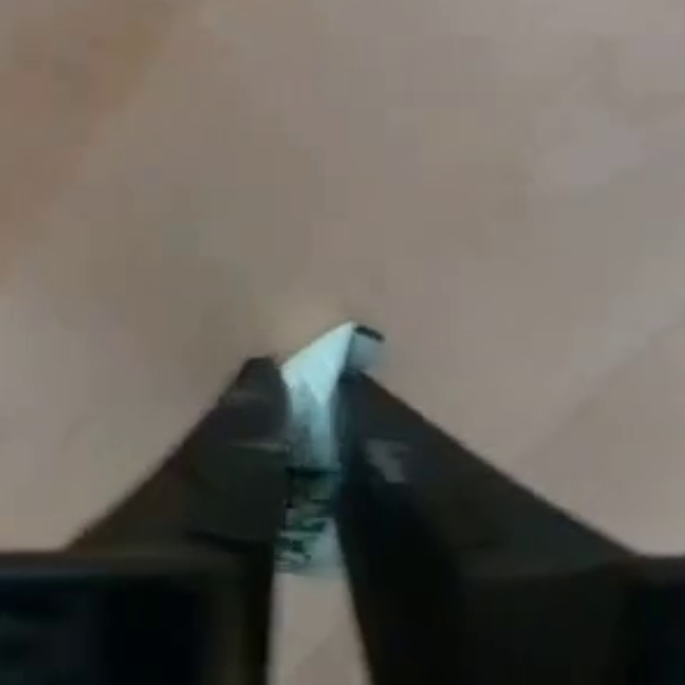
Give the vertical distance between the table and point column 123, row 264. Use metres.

0.000

